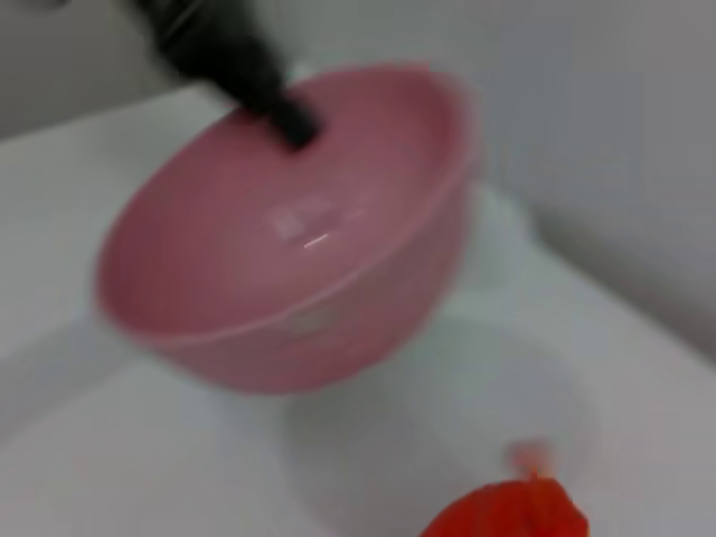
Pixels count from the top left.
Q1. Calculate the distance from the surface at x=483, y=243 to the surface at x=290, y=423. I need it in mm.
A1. roughly 196 millimetres

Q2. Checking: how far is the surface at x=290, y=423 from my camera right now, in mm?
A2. roughly 366 millimetres

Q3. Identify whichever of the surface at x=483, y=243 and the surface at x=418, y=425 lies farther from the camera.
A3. the surface at x=483, y=243

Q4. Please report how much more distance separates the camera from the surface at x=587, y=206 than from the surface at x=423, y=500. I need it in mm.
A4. roughly 148 millimetres

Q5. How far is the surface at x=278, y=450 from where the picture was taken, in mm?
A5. roughly 354 millimetres

